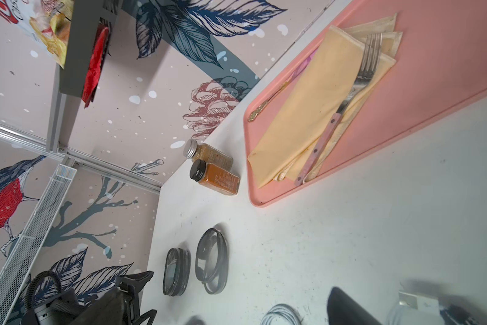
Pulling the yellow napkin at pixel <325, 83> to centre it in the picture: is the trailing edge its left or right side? right
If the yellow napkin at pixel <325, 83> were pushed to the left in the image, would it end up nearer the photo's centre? yes
